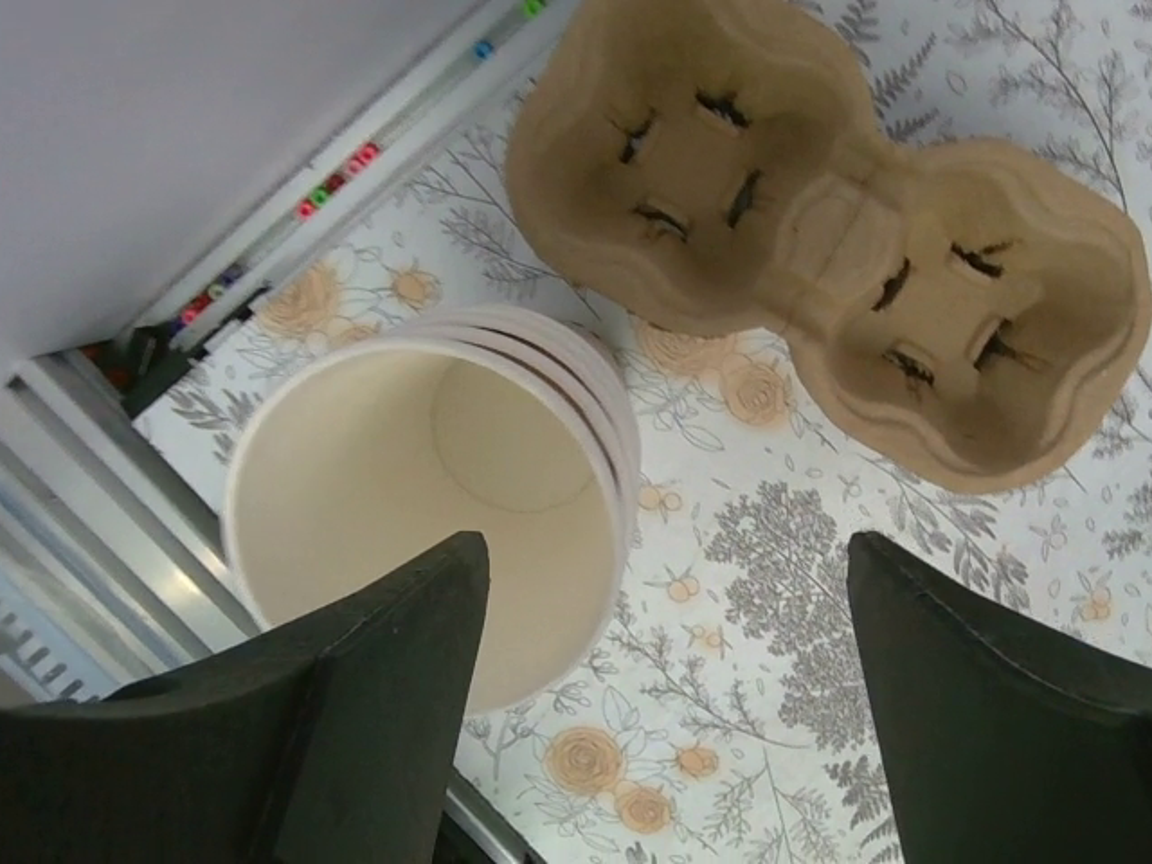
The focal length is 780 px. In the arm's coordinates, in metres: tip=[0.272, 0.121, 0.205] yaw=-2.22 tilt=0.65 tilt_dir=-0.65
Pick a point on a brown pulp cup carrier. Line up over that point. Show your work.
Brown pulp cup carrier: at (719, 197)
Going straight down, the gripper lands at: (676, 384)
Error right in the picture ≈ 0.015 m
Error up in the picture ≈ 0.076 m
Picture right, in the arm's axes = (cos(yaw), sin(yaw)) = (cos(-2.22), sin(-2.22)) = (-0.605, -0.797)
Picture up, in the arm's axes = (-sin(yaw), cos(yaw)) = (0.797, -0.605)
Move = error right × picture right + error up × picture up = 0.015 × (-0.605, -0.797) + 0.076 × (0.797, -0.605) = (0.051, -0.058) m
Goal = tip + move = (0.272, 0.121) + (0.051, -0.058) = (0.323, 0.063) m
Distance to move = √(0.051² + (-0.058)²) = 0.077 m
Lined up before moving (within 0.02 m)? 0.077 ≥ 0.02, so no
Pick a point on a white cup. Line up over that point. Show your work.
White cup: at (432, 436)
Going straight down, the gripper lands at: (676, 384)
Error right in the picture ≈ -0.080 m
Error up in the picture ≈ -0.005 m
Picture right, in the arm's axes = (cos(yaw), sin(yaw)) = (cos(-2.22), sin(-2.22)) = (-0.605, -0.797)
Picture up, in the arm's axes = (-sin(yaw), cos(yaw)) = (0.797, -0.605)
Move = error right × picture right + error up × picture up = -0.080 × (-0.605, -0.797) + (-0.005) × (0.797, -0.605) = (0.044, 0.067) m
Goal = tip + move = (0.272, 0.121) + (0.044, 0.067) = (0.316, 0.188) m
Distance to move = √(0.044² + 0.067²) = 0.080 m
Lined up before moving (within 0.02 m)? 0.080 ≥ 0.02, so no
